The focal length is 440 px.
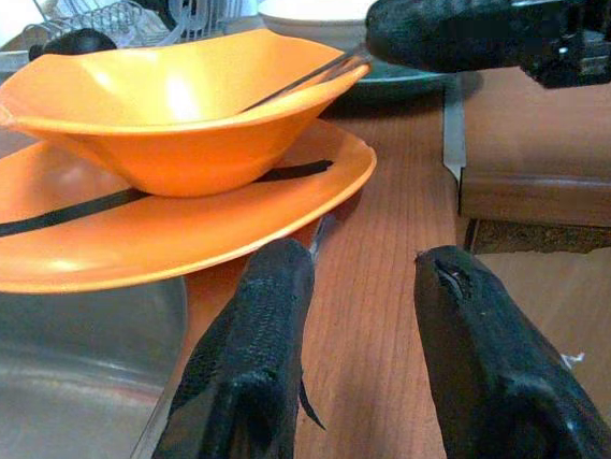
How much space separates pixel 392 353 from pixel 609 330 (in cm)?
27.9

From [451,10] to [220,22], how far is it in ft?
1.55

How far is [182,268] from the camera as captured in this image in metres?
0.15

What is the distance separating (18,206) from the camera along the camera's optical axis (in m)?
0.22

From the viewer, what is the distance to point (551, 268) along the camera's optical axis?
29.9 centimetres

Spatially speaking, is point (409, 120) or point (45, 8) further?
point (45, 8)

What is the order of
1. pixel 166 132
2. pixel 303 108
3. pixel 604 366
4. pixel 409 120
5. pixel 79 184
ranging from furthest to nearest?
pixel 604 366
pixel 409 120
pixel 79 184
pixel 303 108
pixel 166 132

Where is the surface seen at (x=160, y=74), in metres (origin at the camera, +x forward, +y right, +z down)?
(0.285, -0.094, -0.101)

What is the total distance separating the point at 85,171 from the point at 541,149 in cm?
27.4

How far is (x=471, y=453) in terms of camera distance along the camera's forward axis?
0.217 ft

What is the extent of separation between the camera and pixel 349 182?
0.639 ft

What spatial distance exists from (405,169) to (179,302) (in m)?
0.14

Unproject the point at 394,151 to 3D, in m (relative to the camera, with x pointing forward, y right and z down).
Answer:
(0.263, 0.055, -0.048)

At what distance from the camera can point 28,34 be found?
0.45m

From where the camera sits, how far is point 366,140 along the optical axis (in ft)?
0.90

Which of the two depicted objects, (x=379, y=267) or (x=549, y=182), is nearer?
(x=379, y=267)

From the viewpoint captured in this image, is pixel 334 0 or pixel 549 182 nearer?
pixel 549 182

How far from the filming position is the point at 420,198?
0.729ft

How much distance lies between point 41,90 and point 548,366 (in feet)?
0.86

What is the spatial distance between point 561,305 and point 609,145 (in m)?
0.13

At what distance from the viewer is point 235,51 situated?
0.959ft

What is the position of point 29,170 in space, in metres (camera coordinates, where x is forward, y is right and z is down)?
(0.248, -0.154, -0.033)

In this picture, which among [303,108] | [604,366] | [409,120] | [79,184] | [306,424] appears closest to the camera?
[306,424]
